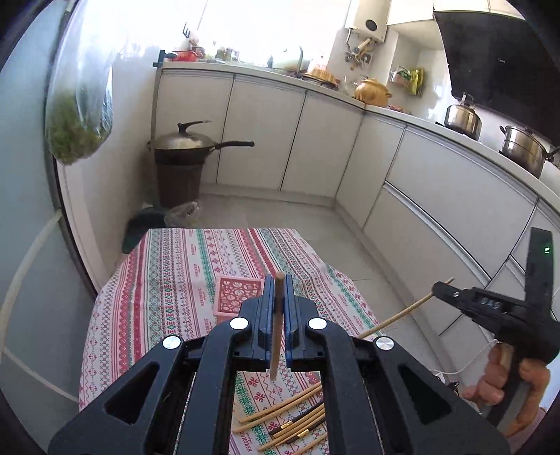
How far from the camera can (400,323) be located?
29.85 inches

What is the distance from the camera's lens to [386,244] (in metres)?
0.983

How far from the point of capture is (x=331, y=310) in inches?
17.54

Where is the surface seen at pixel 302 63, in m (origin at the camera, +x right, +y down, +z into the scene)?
(0.167, -1.208, 1.228)

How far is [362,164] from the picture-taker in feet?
3.846

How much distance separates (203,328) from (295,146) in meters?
1.098

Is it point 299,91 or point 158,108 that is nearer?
point 158,108

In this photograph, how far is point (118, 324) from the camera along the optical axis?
0.282 metres

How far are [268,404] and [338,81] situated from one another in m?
1.916

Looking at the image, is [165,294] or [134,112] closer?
[165,294]

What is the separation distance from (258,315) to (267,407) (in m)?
0.287

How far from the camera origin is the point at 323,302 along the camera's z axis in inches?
18.11

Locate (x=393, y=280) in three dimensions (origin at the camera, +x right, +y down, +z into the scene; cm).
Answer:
(55.9, 25.7, 94.1)

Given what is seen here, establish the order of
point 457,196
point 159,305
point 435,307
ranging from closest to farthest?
1. point 159,305
2. point 457,196
3. point 435,307

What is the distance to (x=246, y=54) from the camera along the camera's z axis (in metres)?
1.226

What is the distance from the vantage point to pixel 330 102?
106.4cm

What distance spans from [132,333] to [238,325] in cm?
35.1

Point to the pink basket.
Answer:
[238, 301]
